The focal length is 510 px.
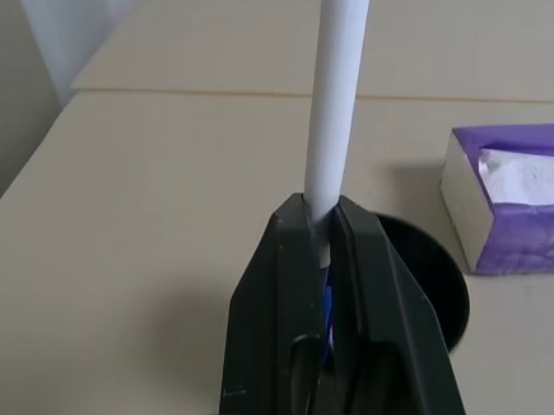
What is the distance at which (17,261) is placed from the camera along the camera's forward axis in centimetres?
37.6

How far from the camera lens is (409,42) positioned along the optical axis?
1.897ft

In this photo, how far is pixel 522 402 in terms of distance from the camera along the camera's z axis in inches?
11.49

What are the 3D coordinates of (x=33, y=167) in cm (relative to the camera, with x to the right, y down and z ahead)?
(-22.3, -3.7, 45.4)

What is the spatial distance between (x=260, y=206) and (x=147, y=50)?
0.303 metres

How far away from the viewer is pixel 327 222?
0.401 feet

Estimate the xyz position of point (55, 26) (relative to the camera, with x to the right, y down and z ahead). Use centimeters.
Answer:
(-41.6, -34.0, 91.8)

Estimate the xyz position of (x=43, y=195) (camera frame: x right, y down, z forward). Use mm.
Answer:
(-199, -10, 425)

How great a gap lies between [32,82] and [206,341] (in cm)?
73.5

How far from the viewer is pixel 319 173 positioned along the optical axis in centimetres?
11.7

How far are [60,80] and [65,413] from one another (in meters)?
0.812

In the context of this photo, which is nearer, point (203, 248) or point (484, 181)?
point (484, 181)

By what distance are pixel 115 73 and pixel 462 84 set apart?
1.248 feet

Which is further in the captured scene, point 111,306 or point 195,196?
point 195,196

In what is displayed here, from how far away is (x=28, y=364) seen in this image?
32.1 centimetres

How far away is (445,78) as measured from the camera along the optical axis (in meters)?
0.521

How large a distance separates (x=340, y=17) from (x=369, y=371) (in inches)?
2.76

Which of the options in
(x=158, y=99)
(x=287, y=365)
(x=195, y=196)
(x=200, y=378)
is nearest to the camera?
(x=287, y=365)

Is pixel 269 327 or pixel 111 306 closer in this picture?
pixel 269 327

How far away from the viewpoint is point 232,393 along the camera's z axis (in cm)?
7.6

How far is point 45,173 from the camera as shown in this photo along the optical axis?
44.5 cm

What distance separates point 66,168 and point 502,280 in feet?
1.222

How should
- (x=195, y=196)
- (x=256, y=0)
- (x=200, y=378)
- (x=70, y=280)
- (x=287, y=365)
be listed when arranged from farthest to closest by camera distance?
(x=256, y=0) → (x=195, y=196) → (x=70, y=280) → (x=200, y=378) → (x=287, y=365)
